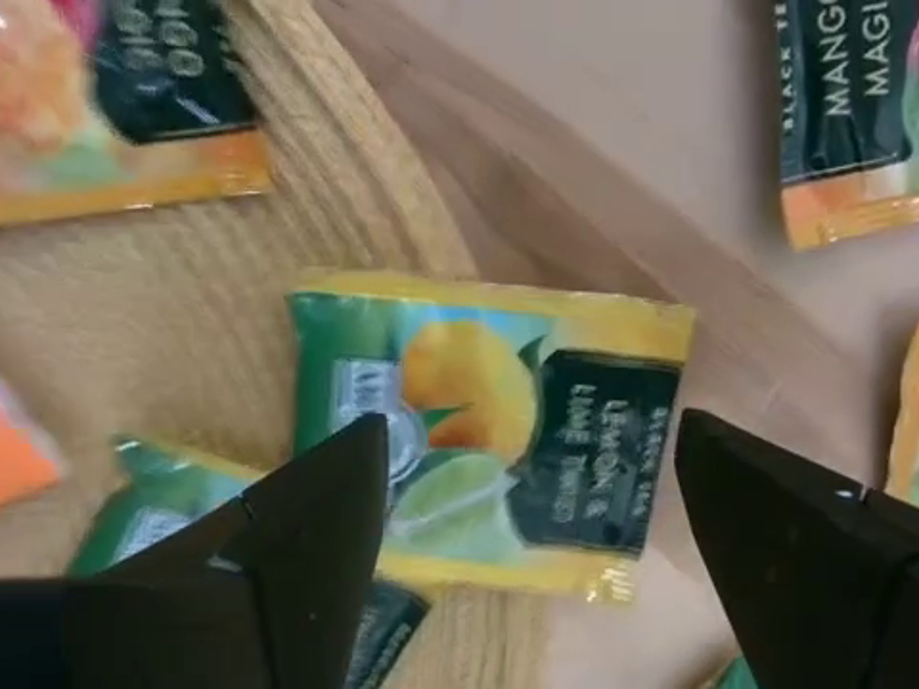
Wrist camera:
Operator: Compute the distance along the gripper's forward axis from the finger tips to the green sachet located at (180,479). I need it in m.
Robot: 0.015
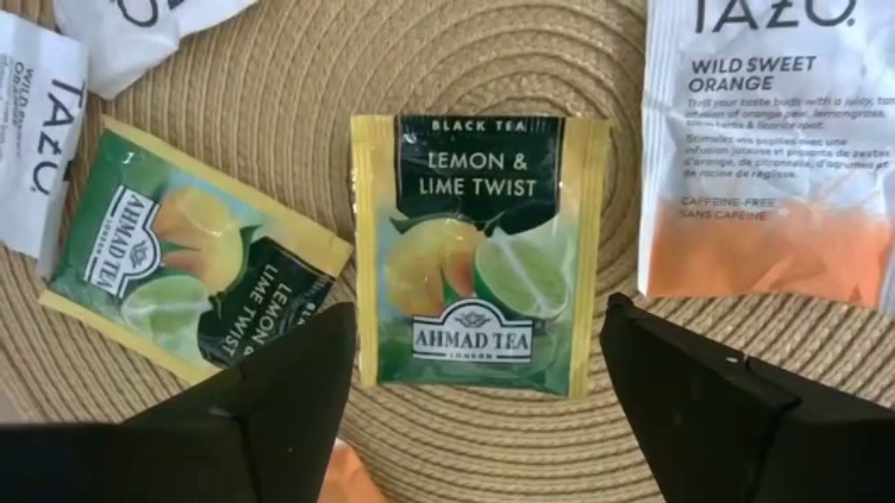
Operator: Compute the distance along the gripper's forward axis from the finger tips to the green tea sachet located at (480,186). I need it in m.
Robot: 0.026
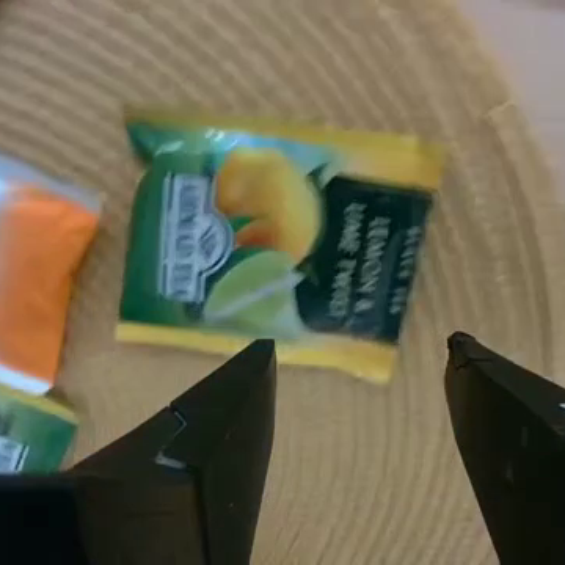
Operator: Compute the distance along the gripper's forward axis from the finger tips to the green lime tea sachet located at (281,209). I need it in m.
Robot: 0.031
